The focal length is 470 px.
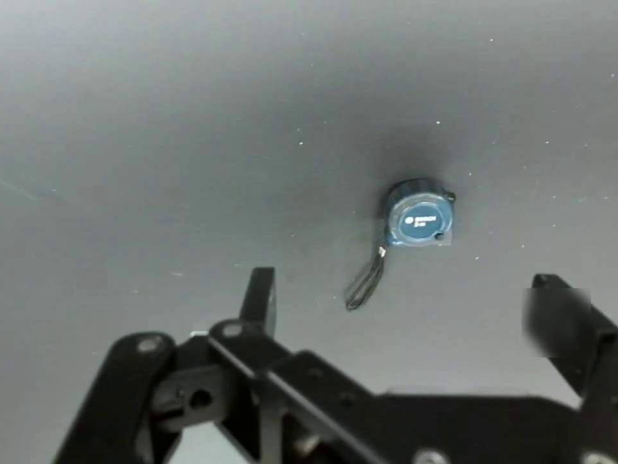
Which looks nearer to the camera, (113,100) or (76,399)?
(113,100)

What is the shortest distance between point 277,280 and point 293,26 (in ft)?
0.81

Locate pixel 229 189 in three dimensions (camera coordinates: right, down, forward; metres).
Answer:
(-0.075, -0.041, 0.449)

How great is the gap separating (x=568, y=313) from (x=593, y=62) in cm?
33.9

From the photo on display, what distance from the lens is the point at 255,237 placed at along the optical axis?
0.47 m

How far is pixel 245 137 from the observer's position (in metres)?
0.42

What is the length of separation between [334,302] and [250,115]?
0.724ft

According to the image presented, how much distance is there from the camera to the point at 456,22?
14.70 inches

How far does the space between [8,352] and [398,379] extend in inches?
18.25

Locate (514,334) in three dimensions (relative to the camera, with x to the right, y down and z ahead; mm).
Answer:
(235, 117, 535)

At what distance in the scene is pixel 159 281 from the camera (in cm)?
50.5

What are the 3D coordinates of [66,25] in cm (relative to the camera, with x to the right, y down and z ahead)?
(-19.2, -16.4, 38.0)

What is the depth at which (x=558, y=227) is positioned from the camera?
0.46 meters

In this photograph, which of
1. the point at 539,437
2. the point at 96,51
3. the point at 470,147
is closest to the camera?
the point at 539,437

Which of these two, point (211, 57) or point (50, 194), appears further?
point (50, 194)

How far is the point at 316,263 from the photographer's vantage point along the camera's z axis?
49.0 cm

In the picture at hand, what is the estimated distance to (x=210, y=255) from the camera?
487mm

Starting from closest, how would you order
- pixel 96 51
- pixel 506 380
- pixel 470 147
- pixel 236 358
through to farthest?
pixel 236 358 → pixel 96 51 → pixel 470 147 → pixel 506 380

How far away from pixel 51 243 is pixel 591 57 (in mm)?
525

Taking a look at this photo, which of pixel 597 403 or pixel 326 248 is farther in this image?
pixel 326 248

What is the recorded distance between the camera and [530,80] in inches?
15.50

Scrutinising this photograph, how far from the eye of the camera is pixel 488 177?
438mm

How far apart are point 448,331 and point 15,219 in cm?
46.9
